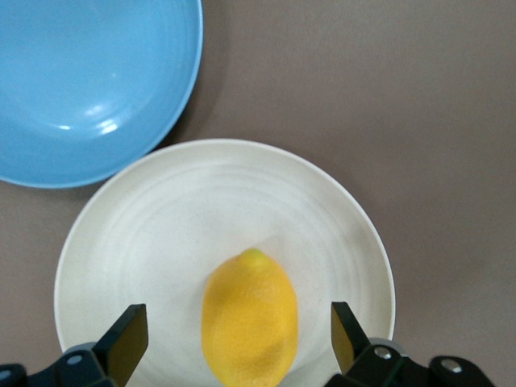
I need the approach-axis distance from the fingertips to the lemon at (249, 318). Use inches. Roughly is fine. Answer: 1
